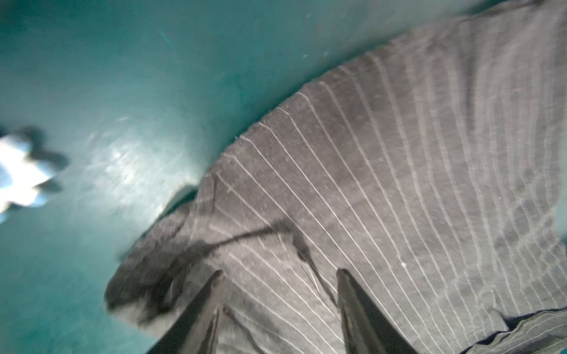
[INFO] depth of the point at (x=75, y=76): 8.4 cm
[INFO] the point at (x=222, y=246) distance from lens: 12.2 cm
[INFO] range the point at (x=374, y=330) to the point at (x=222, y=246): 8.8 cm
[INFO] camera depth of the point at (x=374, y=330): 6.4 cm
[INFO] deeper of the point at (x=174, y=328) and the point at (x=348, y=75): The point at (x=348, y=75)
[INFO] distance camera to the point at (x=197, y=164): 10.9 cm
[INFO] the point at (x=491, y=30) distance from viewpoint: 11.8 cm
